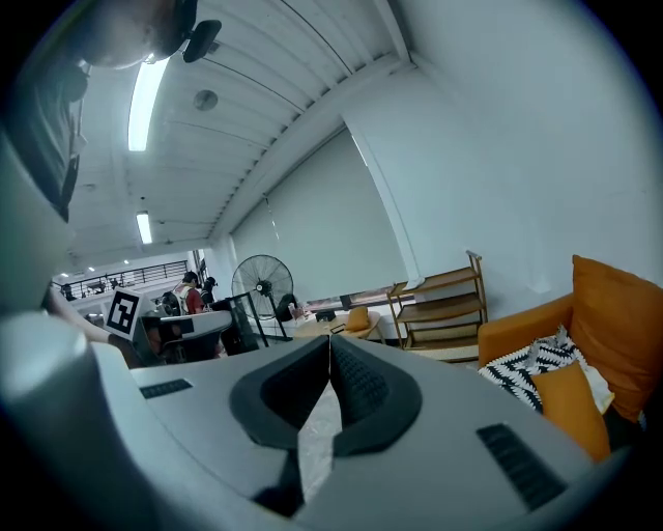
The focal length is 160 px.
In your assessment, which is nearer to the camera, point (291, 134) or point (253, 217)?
point (291, 134)

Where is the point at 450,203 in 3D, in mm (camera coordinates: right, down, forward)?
(924, -452, 1033)

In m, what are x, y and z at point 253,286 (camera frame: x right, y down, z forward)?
(-1.002, 0.323, 1.843)

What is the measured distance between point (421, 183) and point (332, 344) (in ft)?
4.75

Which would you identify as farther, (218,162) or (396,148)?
(218,162)

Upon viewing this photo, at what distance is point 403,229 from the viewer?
4.207 feet

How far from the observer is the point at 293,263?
2338 mm

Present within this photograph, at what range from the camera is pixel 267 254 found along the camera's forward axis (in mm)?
2694

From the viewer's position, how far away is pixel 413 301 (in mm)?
1359

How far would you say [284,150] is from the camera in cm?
178.6

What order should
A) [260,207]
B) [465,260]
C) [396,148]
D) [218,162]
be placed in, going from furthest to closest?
[260,207]
[218,162]
[396,148]
[465,260]

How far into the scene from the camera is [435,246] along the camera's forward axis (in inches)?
45.49

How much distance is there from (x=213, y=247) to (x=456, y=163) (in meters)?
5.24

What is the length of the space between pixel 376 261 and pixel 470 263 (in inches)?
34.26

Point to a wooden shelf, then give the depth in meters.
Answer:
(440, 302), 1.137 meters

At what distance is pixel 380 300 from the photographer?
1829 millimetres

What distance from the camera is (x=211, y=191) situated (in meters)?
2.24

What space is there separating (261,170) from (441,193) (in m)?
2.37
